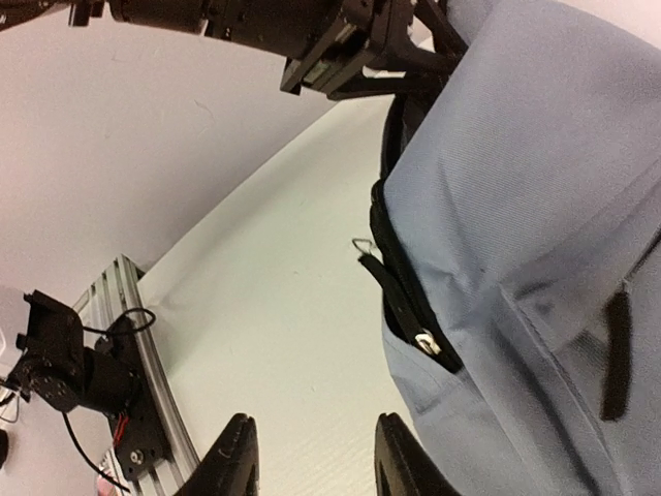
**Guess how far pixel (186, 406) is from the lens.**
~30.9 cm.

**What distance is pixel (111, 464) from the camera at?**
~29.8 cm.

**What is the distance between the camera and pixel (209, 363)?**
~32.7 cm.

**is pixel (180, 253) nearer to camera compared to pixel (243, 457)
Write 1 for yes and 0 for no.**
0

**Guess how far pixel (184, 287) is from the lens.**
~40.0 cm.

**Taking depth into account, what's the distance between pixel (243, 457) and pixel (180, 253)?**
~40.1 cm.

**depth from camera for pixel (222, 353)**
~32.7 cm.

